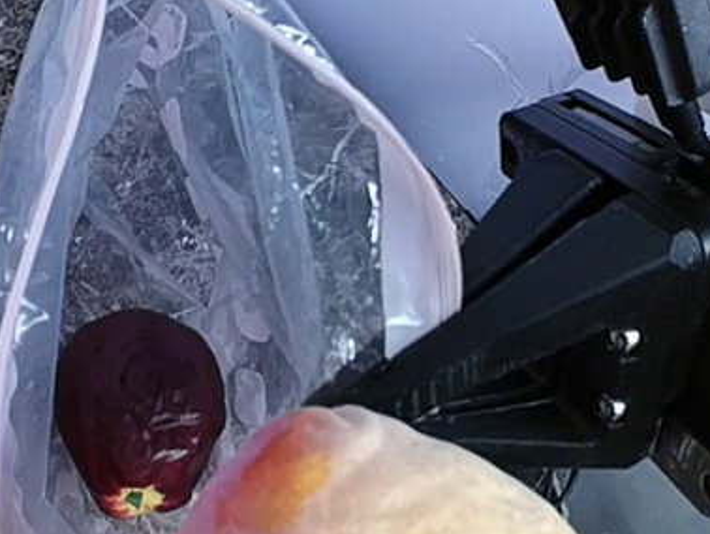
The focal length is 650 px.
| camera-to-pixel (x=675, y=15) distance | 84 millimetres |
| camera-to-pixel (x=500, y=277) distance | 123 millimetres |
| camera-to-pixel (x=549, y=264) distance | 117 millimetres |
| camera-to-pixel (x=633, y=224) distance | 113 millimetres |
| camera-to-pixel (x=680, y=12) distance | 83 millimetres |
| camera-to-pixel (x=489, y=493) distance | 83 millimetres |
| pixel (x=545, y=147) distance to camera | 145 millimetres |
